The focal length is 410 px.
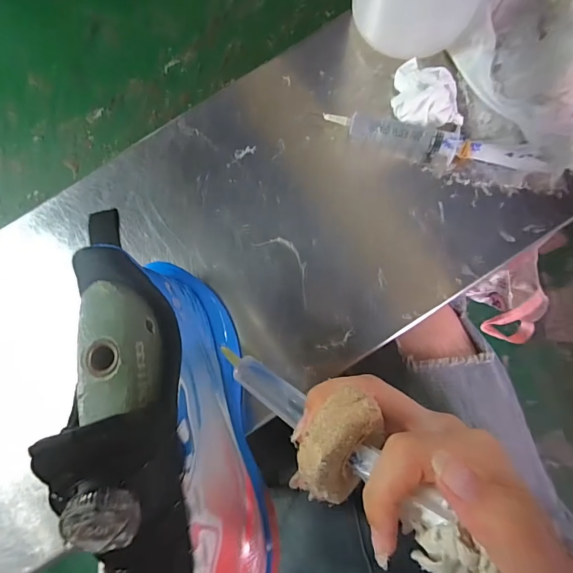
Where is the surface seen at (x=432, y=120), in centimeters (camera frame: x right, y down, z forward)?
(10.6, -12.1, 29.7)

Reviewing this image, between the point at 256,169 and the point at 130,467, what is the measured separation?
0.224m

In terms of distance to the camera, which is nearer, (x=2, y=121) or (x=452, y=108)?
(x=452, y=108)

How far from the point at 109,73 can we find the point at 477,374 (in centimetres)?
42.8

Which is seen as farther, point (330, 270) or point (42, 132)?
point (42, 132)

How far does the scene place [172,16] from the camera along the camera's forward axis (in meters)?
0.374

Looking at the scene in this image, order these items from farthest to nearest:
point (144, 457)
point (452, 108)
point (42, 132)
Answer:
point (42, 132) > point (452, 108) > point (144, 457)

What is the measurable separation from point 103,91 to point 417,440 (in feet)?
1.247

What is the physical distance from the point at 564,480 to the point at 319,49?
46.69 inches

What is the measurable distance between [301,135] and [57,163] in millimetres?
220

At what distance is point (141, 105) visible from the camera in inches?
14.13

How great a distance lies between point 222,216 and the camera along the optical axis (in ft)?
1.014

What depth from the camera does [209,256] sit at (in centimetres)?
30.4

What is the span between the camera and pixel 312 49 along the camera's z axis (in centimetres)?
32.8

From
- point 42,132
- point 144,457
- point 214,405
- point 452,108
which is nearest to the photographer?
point 144,457

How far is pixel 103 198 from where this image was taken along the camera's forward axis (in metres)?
0.316

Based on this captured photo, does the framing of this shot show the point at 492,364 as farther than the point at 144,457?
Yes

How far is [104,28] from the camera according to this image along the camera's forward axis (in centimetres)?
37.7

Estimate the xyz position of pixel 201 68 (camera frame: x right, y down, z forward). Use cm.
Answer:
(-7.8, -19.9, 36.3)

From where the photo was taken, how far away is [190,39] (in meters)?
0.368

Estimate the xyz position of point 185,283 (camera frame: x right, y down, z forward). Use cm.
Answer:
(-6.4, -0.2, 25.5)

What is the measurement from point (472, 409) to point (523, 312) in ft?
1.925

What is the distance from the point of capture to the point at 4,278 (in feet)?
1.042
